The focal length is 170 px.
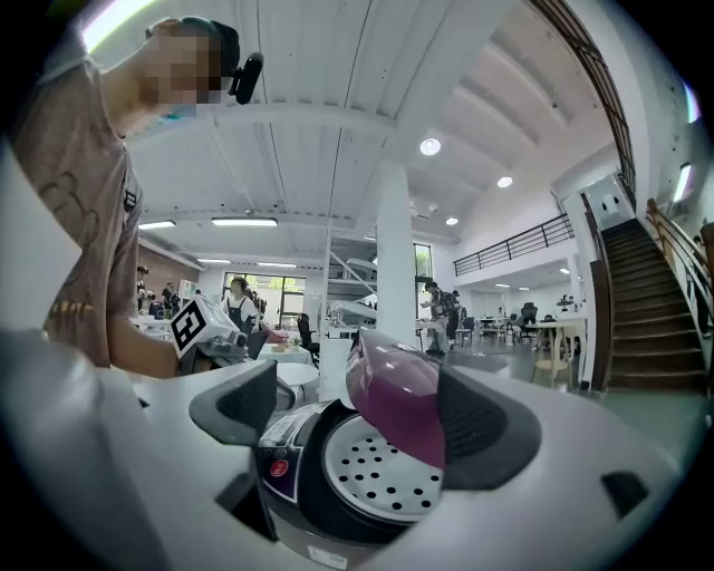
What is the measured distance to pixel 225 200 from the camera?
7.647 feet

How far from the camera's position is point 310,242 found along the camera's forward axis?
431.3 cm

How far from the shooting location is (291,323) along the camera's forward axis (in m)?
6.072

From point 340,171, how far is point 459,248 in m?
7.466

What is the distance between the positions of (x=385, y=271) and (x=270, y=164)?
1.991 meters

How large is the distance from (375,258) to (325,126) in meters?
1.605

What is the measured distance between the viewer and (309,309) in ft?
19.902

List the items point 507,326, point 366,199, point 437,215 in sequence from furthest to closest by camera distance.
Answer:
point 437,215 > point 507,326 > point 366,199

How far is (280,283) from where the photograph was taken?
6075 millimetres

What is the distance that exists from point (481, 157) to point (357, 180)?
214.29 inches

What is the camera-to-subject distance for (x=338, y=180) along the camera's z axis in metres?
2.118

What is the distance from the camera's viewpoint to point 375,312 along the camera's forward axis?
1.563 meters

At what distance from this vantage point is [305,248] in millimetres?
4688

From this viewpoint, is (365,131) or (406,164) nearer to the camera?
(365,131)

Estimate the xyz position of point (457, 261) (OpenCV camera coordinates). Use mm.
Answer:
(4842, -1006, 7345)

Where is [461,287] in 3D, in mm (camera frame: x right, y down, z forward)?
(4809, 217, 7044)

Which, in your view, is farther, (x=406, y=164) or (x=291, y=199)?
(x=291, y=199)

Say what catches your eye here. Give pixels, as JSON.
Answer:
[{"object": "lid", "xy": [396, 400]}]
